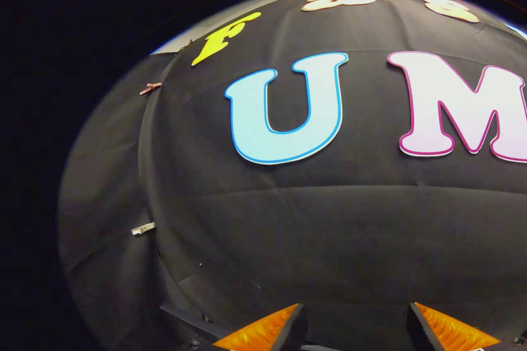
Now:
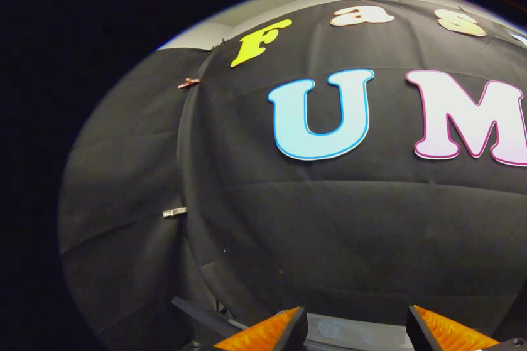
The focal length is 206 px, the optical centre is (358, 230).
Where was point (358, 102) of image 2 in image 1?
[329, 90]
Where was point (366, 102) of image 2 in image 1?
[338, 90]
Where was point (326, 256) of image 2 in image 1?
[305, 270]
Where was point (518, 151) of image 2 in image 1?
[521, 146]
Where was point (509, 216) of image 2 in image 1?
[508, 219]
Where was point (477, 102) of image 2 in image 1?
[474, 88]
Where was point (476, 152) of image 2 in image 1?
[474, 147]
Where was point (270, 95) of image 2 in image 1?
[227, 91]
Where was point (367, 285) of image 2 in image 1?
[353, 298]
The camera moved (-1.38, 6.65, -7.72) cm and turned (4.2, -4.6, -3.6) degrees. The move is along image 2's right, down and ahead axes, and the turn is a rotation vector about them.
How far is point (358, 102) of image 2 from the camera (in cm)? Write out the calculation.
Match in image 1: (329, 90)
Lens distortion: too large to triangulate
Depth by eye: about 43.6 cm
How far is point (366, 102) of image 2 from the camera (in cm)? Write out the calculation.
Match in image 1: (338, 90)
Lens distortion: too large to triangulate
Depth by eye: about 43.3 cm
